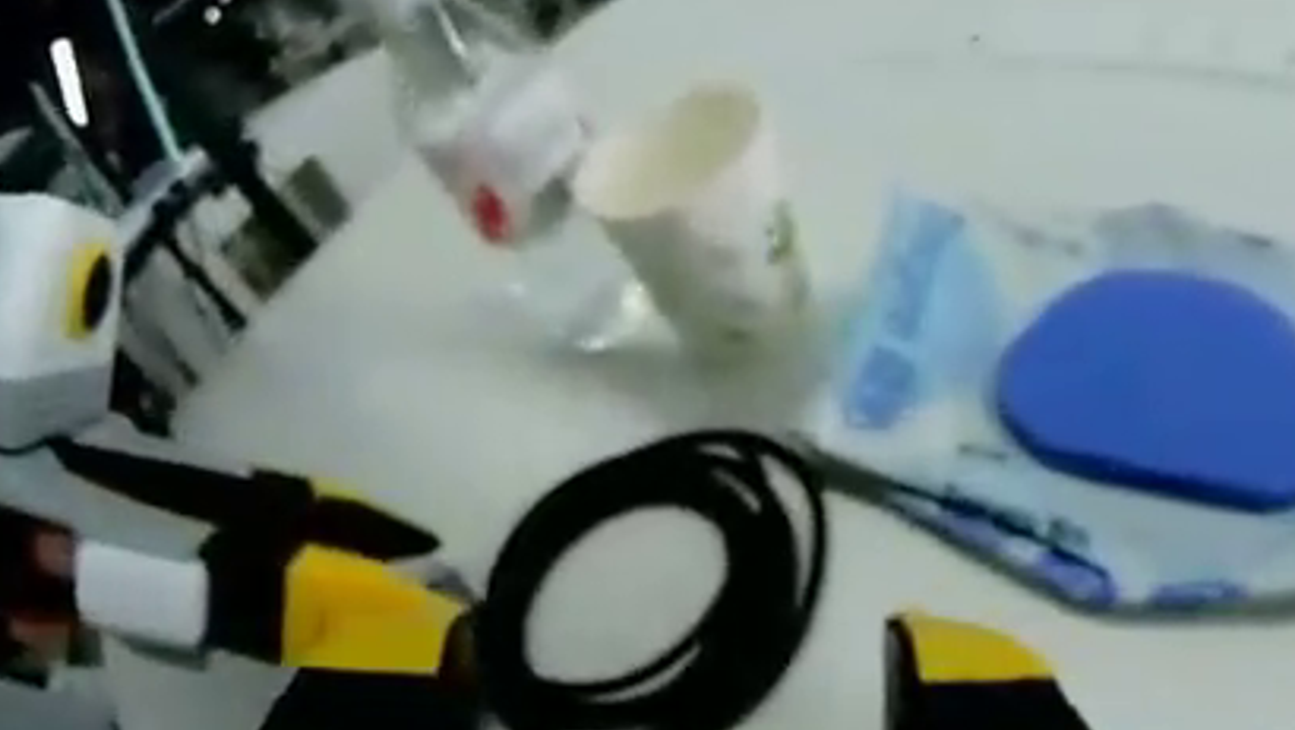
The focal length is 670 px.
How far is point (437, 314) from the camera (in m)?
0.369
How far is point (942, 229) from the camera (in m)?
0.211
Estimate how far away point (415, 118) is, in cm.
21.8
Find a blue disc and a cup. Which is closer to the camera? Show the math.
Blue disc: at (1173, 383), depth ~ 14.4 cm
Cup: at (737, 248), depth ~ 19.8 cm
Compare the depths: 14.4 < 19.8
Answer: blue disc
